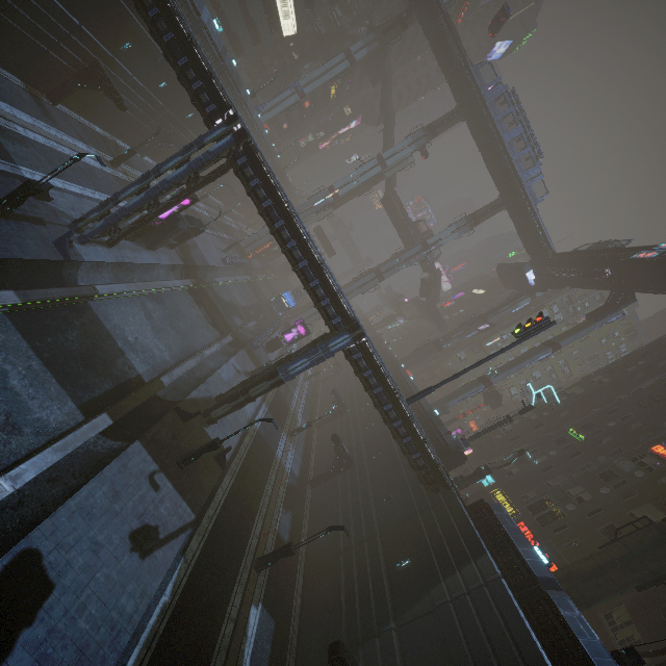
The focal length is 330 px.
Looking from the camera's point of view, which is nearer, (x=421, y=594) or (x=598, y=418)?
(x=421, y=594)

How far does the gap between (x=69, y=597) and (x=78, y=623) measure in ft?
2.69

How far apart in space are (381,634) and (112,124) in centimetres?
4524

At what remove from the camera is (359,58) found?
5072cm

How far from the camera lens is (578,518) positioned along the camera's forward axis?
88.5 feet

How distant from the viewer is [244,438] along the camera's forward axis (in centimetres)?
2548

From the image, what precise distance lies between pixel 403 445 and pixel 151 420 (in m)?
15.6

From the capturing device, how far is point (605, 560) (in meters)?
18.3

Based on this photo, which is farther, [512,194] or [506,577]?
[512,194]

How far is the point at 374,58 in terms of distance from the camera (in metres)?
61.2

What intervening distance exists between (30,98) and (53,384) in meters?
22.4

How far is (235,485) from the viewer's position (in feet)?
70.2

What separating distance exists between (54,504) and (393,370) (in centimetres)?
4198

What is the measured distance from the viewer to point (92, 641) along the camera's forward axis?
10.4 meters

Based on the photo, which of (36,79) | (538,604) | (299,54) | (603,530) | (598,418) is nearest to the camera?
(538,604)

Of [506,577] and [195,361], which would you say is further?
[195,361]

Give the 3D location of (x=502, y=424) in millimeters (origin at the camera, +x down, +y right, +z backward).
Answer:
(7742, 14377, -28312)

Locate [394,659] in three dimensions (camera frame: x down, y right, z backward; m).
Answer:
(15.15, 2.87, -15.46)

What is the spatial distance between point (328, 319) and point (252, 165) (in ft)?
33.0

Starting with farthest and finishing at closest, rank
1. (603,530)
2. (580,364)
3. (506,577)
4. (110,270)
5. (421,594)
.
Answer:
(580,364) > (603,530) > (110,270) > (421,594) > (506,577)

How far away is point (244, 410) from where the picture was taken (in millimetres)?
27922

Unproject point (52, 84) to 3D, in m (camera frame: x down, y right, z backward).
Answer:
(-18.80, -21.24, -25.22)

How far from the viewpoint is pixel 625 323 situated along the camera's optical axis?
69.6 meters
